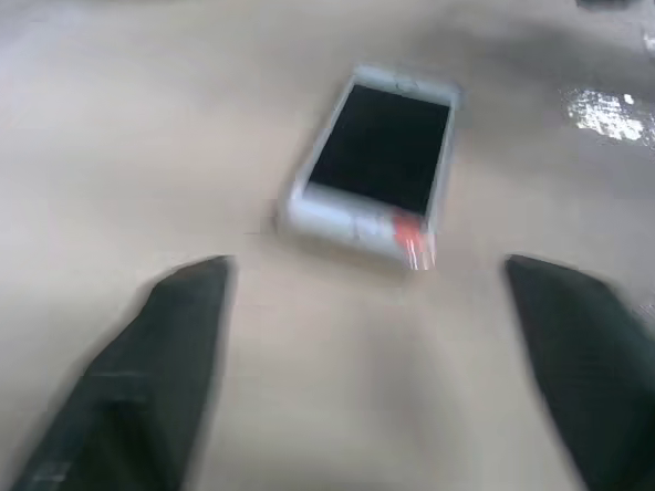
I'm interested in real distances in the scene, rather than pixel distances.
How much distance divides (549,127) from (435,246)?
0.112 meters

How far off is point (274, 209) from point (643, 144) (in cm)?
19.5

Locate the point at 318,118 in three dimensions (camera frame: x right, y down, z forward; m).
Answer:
(-0.004, -0.060, 0.209)

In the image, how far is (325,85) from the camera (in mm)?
223

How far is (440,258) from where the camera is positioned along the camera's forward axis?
162 millimetres

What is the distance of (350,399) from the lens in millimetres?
121

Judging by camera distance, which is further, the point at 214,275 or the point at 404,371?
the point at 404,371

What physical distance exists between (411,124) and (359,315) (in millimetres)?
100

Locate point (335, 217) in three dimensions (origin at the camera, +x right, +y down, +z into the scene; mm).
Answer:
(3, -11, 167)

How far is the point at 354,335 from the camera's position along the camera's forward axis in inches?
5.41

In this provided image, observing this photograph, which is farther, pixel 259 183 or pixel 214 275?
pixel 259 183

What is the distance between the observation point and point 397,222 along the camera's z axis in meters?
0.166

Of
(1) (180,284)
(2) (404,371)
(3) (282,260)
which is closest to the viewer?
(1) (180,284)

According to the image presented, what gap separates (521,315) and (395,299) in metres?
0.059

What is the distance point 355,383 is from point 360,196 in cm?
7.5

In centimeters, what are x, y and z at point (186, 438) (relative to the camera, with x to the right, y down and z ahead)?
(-2.3, 3.1, 7.0)

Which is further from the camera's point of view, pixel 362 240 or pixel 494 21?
pixel 494 21

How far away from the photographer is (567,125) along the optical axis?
0.228 metres

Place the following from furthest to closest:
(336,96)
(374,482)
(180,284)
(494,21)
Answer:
(494,21) → (336,96) → (374,482) → (180,284)

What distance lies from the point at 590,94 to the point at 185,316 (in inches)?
10.54

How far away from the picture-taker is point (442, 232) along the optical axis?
17.1 centimetres

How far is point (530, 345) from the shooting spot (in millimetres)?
87

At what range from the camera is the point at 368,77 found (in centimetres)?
22.4
